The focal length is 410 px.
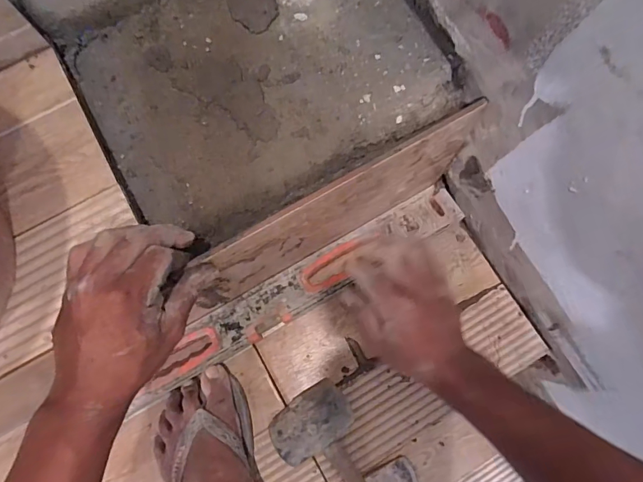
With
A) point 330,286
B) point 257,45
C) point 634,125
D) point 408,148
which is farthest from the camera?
point 330,286

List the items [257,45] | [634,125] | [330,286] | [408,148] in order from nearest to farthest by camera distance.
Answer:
[634,125]
[408,148]
[257,45]
[330,286]

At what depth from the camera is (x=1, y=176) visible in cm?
36.3

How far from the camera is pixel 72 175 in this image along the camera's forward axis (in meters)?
0.36

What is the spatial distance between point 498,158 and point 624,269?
0.14 m

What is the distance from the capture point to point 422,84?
402 millimetres

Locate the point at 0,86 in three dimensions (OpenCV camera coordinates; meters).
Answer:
(-0.298, -0.144, 0.385)

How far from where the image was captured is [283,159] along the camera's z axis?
398mm

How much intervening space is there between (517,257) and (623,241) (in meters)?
0.16

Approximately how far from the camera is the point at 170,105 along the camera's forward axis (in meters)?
0.41

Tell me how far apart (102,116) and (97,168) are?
0.238ft

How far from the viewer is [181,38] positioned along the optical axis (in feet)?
1.39

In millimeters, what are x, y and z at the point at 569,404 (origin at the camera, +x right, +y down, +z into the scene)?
(331, 218, 550)

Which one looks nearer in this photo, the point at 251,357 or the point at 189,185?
the point at 189,185

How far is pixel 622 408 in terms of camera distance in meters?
0.44

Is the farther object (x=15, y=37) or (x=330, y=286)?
(x=330, y=286)

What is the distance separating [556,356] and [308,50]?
1.540 feet

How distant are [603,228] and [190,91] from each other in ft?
1.27

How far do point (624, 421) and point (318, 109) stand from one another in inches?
18.45

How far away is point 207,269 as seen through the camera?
0.35m

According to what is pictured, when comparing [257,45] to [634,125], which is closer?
[634,125]

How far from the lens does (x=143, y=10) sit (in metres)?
0.43

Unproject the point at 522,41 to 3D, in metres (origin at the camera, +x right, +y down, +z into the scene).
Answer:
(0.146, -0.145, 0.299)
